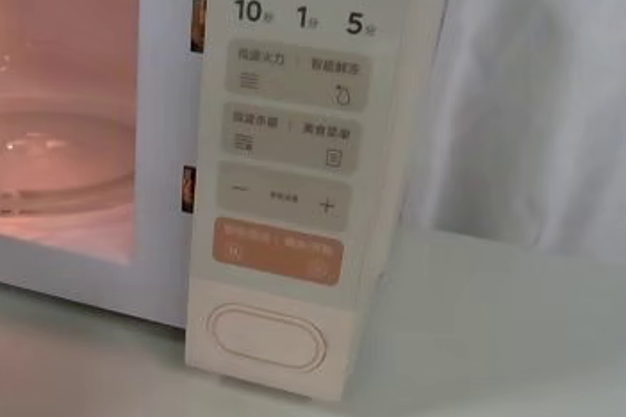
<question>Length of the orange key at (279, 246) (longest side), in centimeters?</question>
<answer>5.8 centimeters</answer>
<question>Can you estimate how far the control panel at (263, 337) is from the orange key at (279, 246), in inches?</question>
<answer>2.0 inches</answer>
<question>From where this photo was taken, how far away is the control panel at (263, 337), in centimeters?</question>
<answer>33.4 centimeters</answer>
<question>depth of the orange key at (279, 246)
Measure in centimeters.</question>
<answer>31.2 centimeters</answer>
